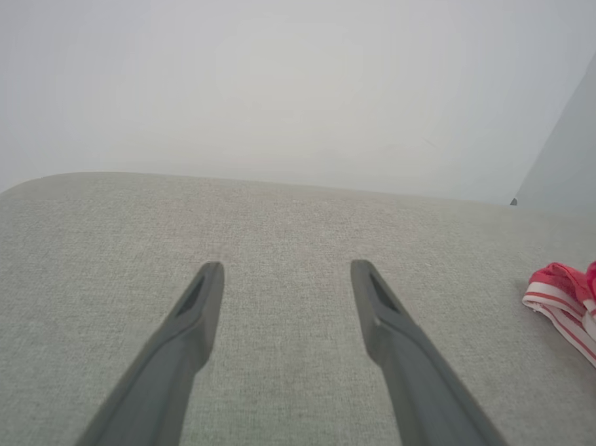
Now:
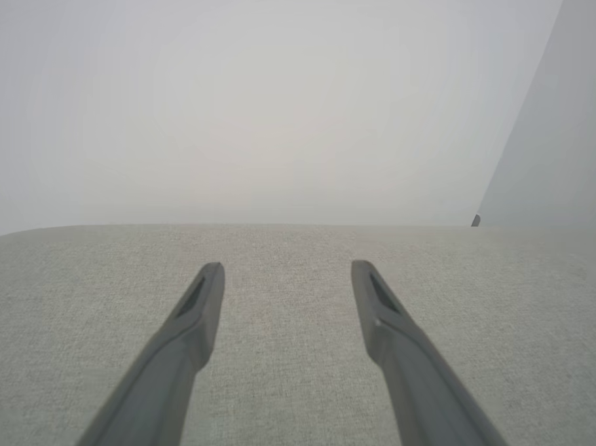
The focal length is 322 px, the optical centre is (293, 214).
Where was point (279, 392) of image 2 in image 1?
[325, 335]
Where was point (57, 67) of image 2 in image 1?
[103, 13]
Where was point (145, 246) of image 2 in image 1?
[187, 194]
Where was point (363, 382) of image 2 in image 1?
hidden
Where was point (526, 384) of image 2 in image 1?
[572, 354]
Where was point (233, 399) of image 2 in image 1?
[280, 336]
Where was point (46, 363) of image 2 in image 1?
[99, 289]
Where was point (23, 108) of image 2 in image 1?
[68, 53]
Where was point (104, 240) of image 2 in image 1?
[147, 186]
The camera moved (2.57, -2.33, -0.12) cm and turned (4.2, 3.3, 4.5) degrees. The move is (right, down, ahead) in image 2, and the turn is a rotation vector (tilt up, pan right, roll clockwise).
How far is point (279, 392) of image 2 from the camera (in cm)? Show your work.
In image 1: (325, 335)
Lens distortion: small
Without the rotation = (325, 335) rotated by (-4.2, -3.3, -4.5) degrees = (318, 360)
Shift in x = 318 − 279 = 39 px
Pixels from centre = 318 − 293 = 25 px
Depth = (focal length × move right − pixels from centre × move ahead) / shift = (322 × 2.57 − 25 × (-0.12)) / 39 = (827.54 − (-3)) / 39 = 830.54 / 39 = 21.3 cm
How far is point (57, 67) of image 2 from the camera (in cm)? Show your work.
In image 1: (103, 13)
Lens distortion: too large to triangulate
Estimated depth ≈ 51.2 cm
